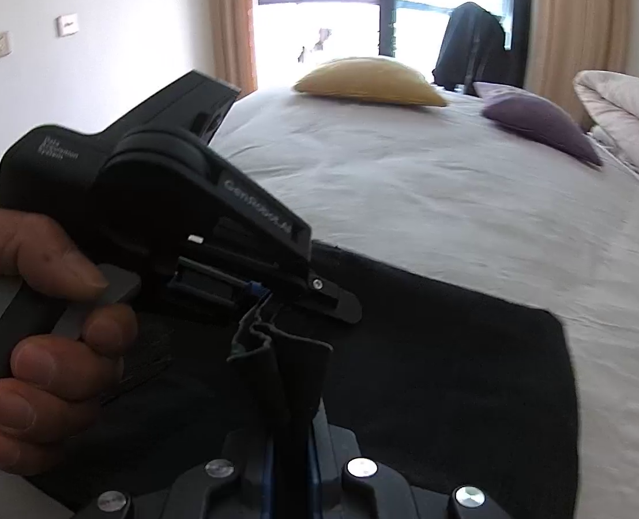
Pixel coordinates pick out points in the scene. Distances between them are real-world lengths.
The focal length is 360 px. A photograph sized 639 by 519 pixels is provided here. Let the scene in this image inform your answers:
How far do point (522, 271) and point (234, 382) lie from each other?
302mm

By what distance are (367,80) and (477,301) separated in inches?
32.87

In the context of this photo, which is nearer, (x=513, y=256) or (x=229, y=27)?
(x=513, y=256)

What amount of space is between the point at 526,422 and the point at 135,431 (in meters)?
0.242

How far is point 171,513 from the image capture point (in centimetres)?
5.4

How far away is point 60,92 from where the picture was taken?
0.922 metres

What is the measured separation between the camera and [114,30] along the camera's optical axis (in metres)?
1.109

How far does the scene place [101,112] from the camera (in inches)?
46.13

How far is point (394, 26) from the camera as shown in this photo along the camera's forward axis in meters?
2.174

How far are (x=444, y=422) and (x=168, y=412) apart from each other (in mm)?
163

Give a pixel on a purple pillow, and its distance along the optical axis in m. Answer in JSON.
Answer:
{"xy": [534, 120], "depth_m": 0.864}

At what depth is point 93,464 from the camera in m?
0.141

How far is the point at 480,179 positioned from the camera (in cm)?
52.5

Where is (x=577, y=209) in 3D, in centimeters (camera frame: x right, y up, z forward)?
(46.2, 10.6, 50.4)

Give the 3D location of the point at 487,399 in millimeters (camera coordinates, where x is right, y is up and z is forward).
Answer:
(111, -85, 196)

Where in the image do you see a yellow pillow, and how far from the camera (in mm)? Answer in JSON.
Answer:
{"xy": [373, 81], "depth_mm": 897}

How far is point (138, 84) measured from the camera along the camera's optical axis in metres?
1.370

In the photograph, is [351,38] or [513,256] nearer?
[513,256]

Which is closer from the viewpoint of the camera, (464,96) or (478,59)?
(464,96)
